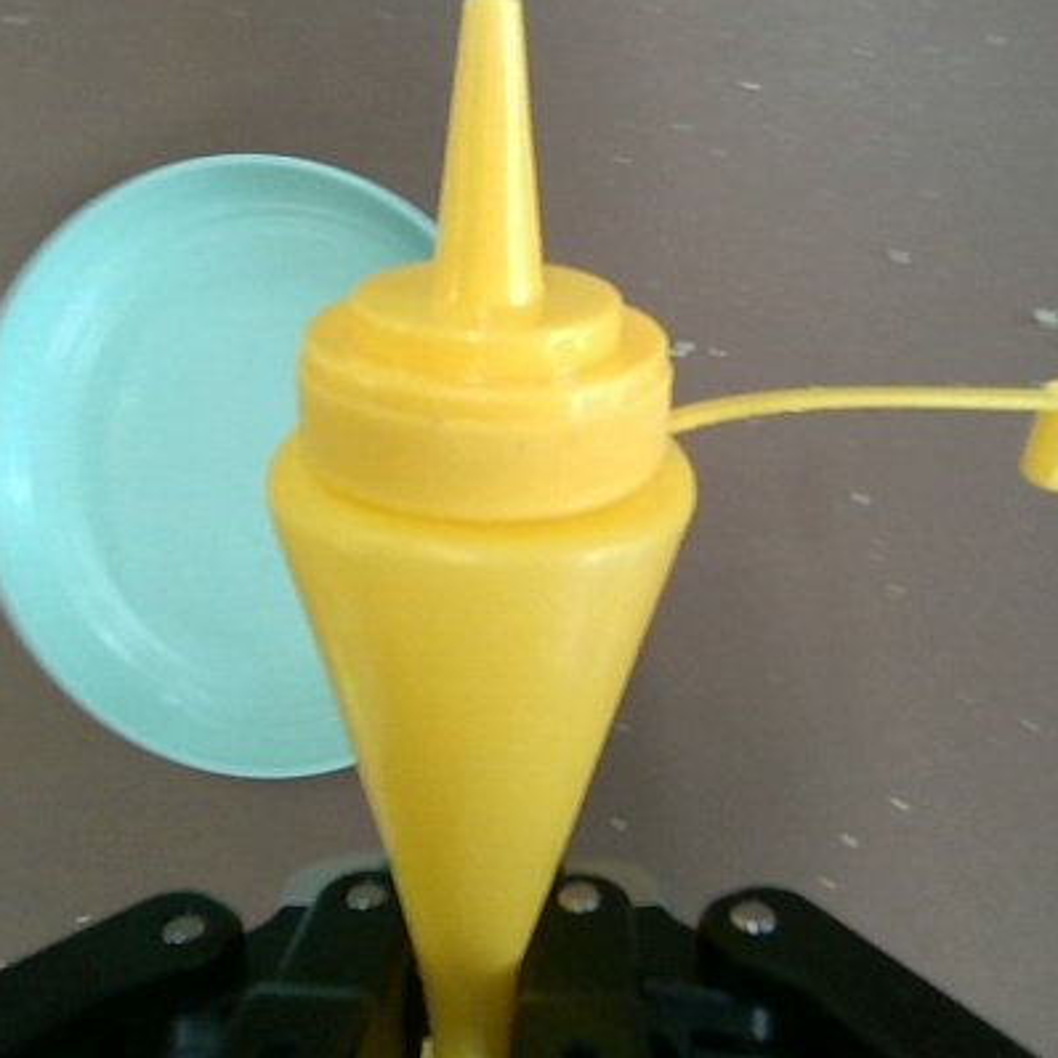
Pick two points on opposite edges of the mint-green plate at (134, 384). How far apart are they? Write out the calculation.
True span: about 19.4 cm
Opposite edges: (135, 743), (225, 157)
Span in the image = sqrt((225 - 135)^2 + (743 - 157)^2) = 593 px
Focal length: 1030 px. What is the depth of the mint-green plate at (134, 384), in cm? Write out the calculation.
Distance = focal length * true span / span in the image = 1030 * 19.4 / 593 = 33.7 cm
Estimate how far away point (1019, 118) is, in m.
0.30
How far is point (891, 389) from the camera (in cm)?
31.2
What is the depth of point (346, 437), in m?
0.09
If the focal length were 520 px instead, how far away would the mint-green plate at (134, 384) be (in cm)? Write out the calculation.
Distance = focal length * true span / span in the image = 520 * 19.4 / 593 = 17.0 cm
